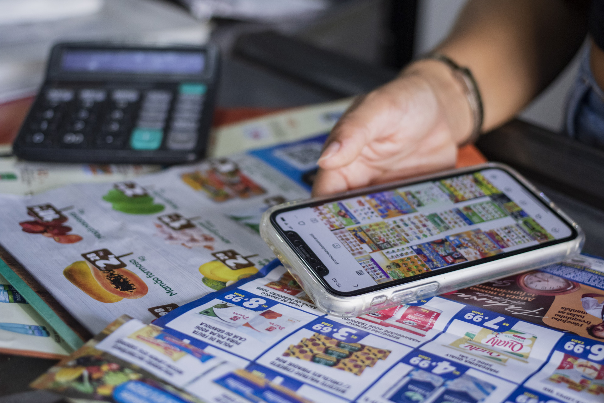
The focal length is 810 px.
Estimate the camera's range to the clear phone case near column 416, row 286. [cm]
~34.9 cm
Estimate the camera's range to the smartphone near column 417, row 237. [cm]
~37.7 cm
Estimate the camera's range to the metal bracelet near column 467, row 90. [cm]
~49.5 cm
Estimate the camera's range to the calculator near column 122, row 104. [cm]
~49.0 cm
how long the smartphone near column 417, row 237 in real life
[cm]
~13.8 cm
